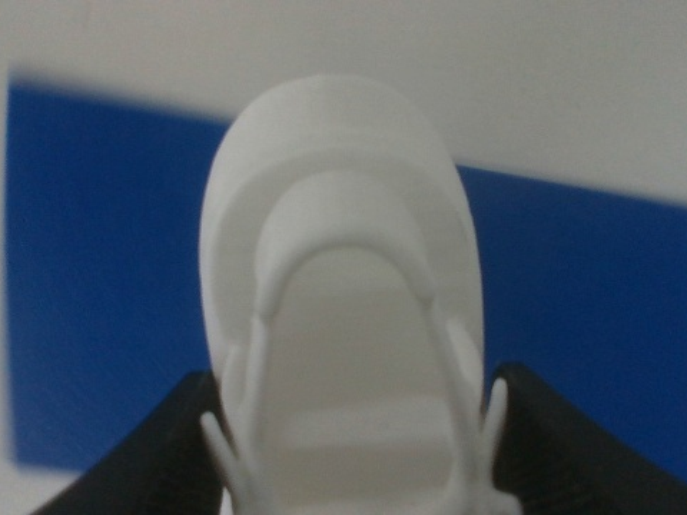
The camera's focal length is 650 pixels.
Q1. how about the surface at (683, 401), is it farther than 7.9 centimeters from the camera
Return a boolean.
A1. True

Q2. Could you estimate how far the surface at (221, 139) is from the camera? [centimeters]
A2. Approximately 16.1 centimeters.

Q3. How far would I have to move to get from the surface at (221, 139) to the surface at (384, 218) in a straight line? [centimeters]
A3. They're about 5.8 centimeters apart.

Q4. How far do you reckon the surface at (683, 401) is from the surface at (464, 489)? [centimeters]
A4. Estimated: 7.9 centimeters.

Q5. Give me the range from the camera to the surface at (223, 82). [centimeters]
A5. Close to 16.1 centimeters.

